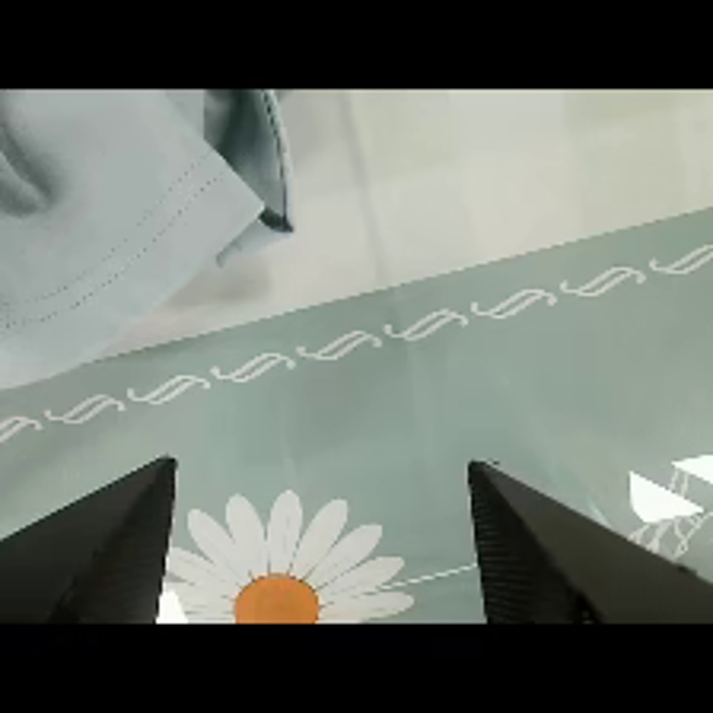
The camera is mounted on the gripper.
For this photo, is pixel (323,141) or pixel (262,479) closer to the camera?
pixel (323,141)
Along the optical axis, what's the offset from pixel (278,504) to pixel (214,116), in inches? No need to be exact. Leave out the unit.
-2
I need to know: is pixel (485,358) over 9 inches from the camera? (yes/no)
Yes
